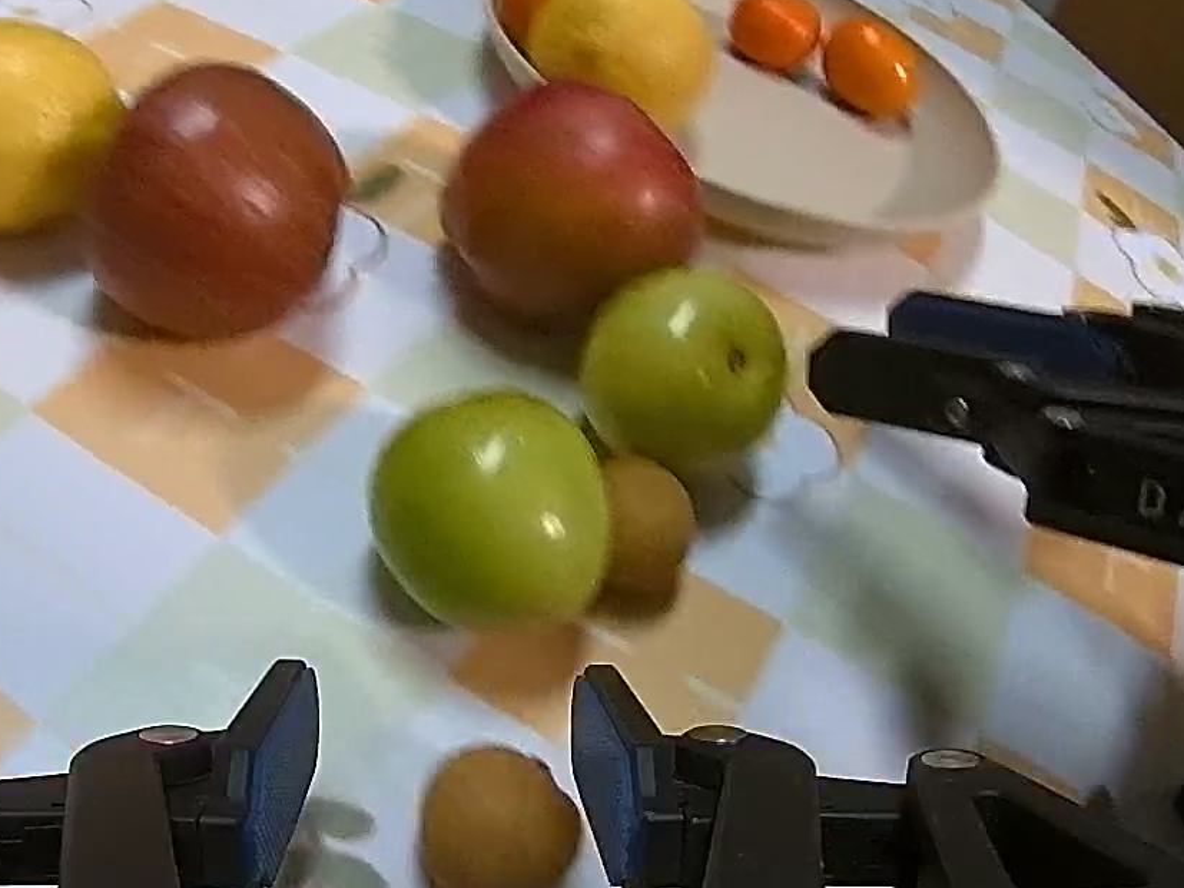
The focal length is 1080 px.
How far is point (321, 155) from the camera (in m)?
0.235
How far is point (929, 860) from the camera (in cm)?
7.9
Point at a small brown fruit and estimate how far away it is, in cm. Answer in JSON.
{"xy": [647, 529], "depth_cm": 21.8}
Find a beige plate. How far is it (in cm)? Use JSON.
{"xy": [891, 171], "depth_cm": 36.5}
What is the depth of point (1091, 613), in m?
0.251
